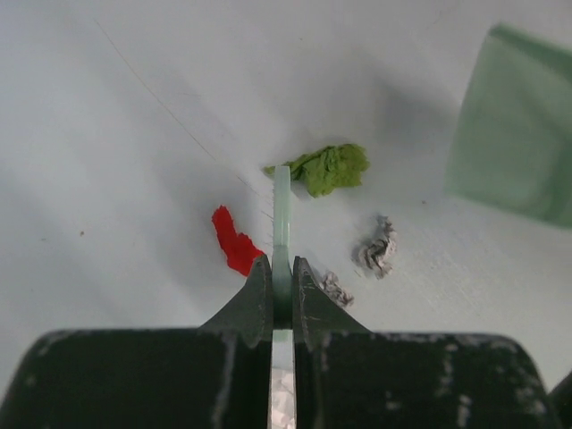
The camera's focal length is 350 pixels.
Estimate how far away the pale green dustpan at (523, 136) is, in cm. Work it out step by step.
True size ≈ 14.8 cm
Opposite edges: (506, 209), (547, 43)
Apparent size = √((547 − 506)² + (209 − 43)²) = 171 px
Distance from the camera = focal length × true size / apparent size = 350 × 14.8 / 171 = 30.3 cm
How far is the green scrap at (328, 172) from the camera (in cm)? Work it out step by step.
True size ≈ 4.2 cm
Opposite edges: (322, 149), (333, 190)
Apparent size = √((333 − 322)² + (190 − 149)²) = 42 px
Distance from the camera = focal length × true size / apparent size = 350 × 4.2 / 42 = 35.0 cm
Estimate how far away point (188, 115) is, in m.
0.35
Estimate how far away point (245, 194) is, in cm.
35.1
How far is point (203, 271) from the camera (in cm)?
34.3
